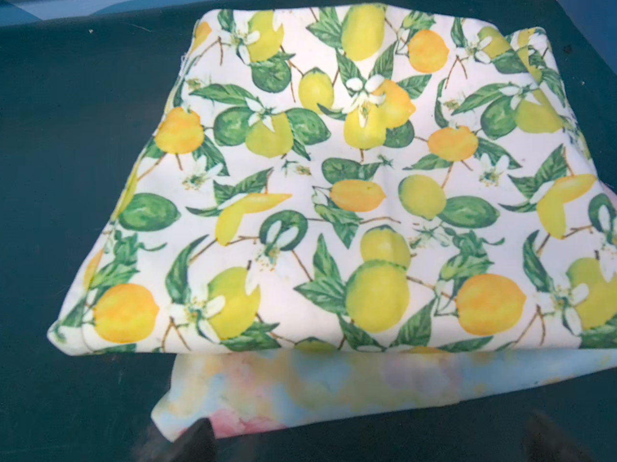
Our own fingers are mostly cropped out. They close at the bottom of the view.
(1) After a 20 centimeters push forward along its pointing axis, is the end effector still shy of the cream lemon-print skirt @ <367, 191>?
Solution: No
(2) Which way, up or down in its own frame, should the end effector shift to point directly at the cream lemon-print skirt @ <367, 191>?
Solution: Up
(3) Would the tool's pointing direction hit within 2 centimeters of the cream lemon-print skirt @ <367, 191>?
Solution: No
